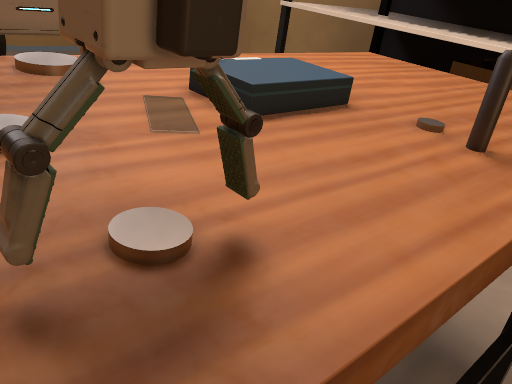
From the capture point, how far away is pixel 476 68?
261.1 centimetres

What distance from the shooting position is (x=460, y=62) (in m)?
2.674

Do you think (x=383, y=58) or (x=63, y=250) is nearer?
(x=63, y=250)

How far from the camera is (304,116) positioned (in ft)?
2.093

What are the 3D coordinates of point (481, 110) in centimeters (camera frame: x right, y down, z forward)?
(29.4, -10.6, 58.6)

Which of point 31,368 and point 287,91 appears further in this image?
point 287,91

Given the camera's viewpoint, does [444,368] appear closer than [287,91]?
No

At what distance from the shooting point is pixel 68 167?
39.2 cm

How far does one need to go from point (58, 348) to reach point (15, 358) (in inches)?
0.72

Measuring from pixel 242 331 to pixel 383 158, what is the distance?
34.2 cm

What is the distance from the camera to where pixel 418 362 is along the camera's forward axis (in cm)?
131.6

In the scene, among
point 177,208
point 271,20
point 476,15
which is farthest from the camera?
point 271,20

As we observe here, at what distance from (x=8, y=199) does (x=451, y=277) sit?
0.931 feet

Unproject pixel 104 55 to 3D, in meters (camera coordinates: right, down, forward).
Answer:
(-0.063, -0.057, 0.188)

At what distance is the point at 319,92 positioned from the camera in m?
0.674

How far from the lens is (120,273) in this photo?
274 millimetres

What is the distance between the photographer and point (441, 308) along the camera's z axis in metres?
0.316

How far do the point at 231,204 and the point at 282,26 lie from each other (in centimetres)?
270.0

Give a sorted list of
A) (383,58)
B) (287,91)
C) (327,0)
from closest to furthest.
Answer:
1. (287,91)
2. (383,58)
3. (327,0)

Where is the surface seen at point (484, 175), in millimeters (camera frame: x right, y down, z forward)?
(266, -19, 522)

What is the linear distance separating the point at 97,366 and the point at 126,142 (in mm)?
289

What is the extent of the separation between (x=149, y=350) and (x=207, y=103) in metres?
0.453

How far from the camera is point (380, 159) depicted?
1.712 ft
